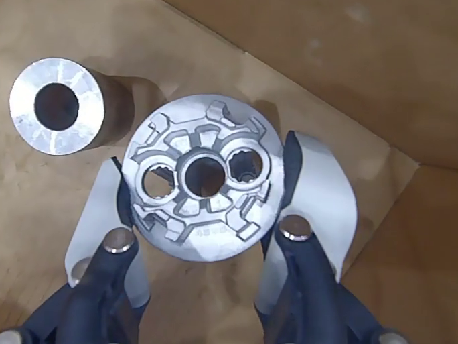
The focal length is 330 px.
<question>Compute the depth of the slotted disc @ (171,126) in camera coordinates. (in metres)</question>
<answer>0.111 metres.</answer>
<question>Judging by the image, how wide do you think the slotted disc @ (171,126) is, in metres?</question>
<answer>0.054 metres.</answer>
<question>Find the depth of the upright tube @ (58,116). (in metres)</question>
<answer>0.137 metres.</answer>
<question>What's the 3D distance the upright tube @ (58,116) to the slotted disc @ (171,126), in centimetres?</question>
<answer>5.8 centimetres.</answer>
